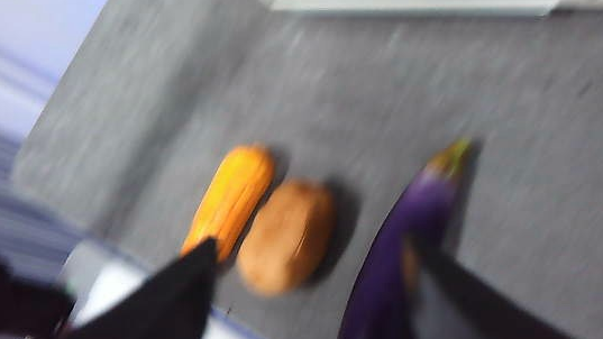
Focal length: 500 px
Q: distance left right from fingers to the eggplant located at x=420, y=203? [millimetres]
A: 74 millimetres to the right
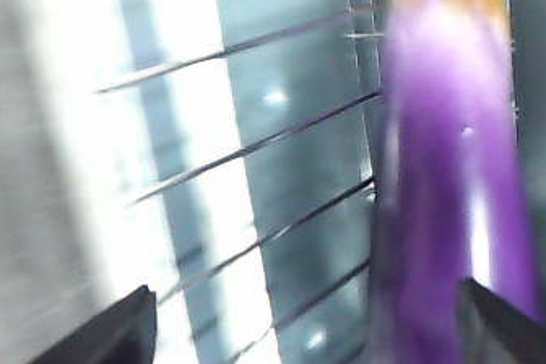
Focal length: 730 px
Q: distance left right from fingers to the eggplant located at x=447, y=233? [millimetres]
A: 33 millimetres to the right
